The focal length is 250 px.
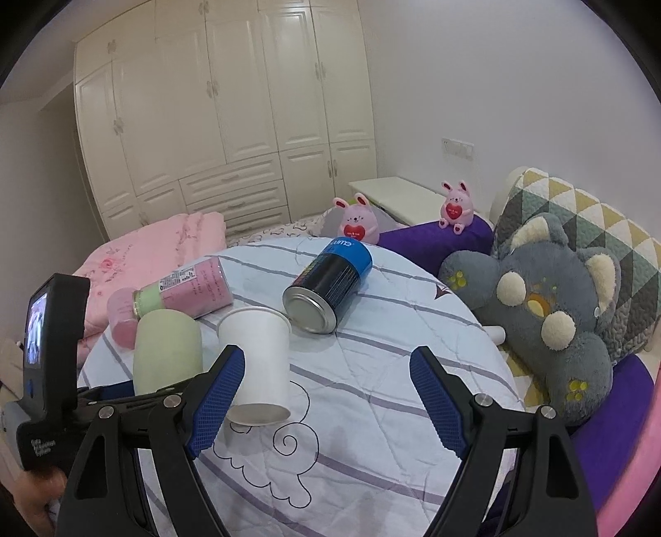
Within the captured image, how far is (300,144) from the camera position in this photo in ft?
5.644

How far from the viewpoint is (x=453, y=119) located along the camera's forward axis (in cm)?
98.3

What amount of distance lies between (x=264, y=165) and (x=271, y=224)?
488 millimetres

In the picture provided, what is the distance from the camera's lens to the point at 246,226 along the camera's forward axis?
1940mm

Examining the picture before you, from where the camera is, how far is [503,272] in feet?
1.918

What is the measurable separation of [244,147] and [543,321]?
76.54 inches

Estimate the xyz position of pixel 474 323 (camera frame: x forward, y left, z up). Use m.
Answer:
(0.257, -0.172, -0.047)

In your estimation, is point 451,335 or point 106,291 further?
point 106,291

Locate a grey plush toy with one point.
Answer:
(549, 322)

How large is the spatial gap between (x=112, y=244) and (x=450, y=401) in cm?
167.7

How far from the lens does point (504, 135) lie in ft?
2.408

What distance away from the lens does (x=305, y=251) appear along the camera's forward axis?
0.425 metres

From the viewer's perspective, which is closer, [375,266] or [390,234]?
[375,266]

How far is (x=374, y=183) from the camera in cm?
162.5

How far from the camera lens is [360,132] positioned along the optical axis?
178.7 centimetres

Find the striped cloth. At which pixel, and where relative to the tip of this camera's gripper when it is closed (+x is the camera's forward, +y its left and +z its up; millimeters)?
(372, 413), offset (62, -38, -72)

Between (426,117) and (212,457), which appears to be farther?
(426,117)

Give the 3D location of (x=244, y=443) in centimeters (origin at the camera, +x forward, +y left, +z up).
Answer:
(17.7, 6.9, -13.6)

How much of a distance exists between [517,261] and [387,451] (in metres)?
0.648
